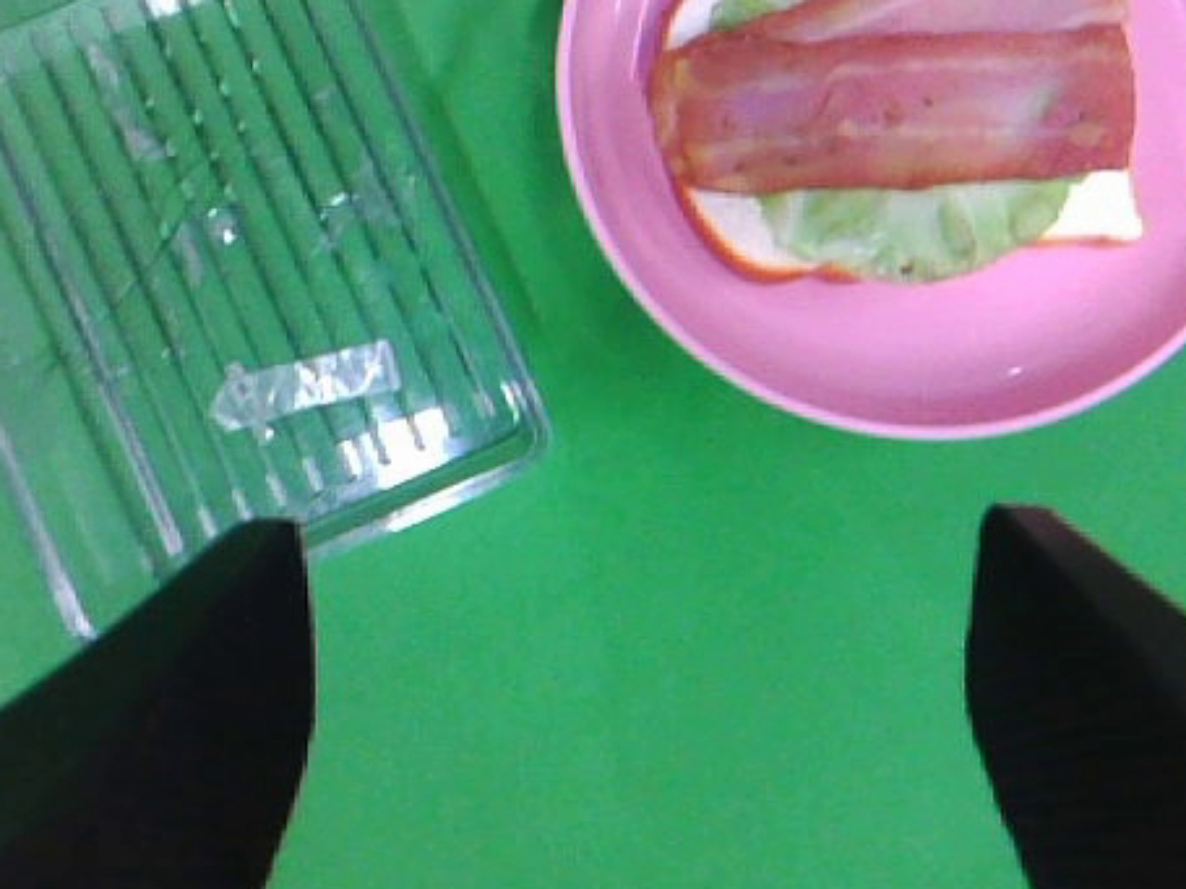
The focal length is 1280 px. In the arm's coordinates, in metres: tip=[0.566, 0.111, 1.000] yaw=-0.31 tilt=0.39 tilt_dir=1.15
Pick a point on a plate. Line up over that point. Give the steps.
Plate: at (1025, 342)
Going straight down, the gripper lands at: (575, 390)
Offset right in the picture ≈ 0.134 m
Offset up in the picture ≈ 0.018 m
Picture right, in the arm's axes = (cos(yaw), sin(yaw)) = (cos(-0.31), sin(-0.31)) = (0.952, -0.305)
Picture up, in the arm's axes = (-sin(yaw), cos(yaw)) = (0.305, 0.952)
Move = offset right × picture right + offset up × picture up = 0.134 × (0.952, -0.305) + 0.018 × (0.305, 0.952) = (0.133, -0.024) m
New position = tip + move = (0.566, 0.111) + (0.133, -0.024) = (0.699, 0.087) m
Distance to move = √(0.133² + (-0.024)²) = 0.135 m
Lined up before the move (within 0.02 m)? 0.135 ≥ 0.02, so no
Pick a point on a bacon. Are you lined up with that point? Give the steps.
Bacon: at (921, 108)
Going straight down, the gripper lands at: (575, 390)
Offset right in the picture ≈ 0.096 m
Offset up in the picture ≈ 0.084 m
Picture right, in the arm's axes = (cos(yaw), sin(yaw)) = (cos(-0.31), sin(-0.31)) = (0.952, -0.305)
Picture up, in the arm's axes = (-sin(yaw), cos(yaw)) = (0.305, 0.952)
Move = offset right × picture right + offset up × picture up = 0.096 × (0.952, -0.305) + 0.084 × (0.305, 0.952) = (0.117, 0.051) m
New position = tip + move = (0.566, 0.111) + (0.117, 0.051) = (0.683, 0.162) m
Distance to move = √(0.117² + 0.051²) = 0.128 m
Lined up (within 0.02 m)? 0.128 ≥ 0.02, so no
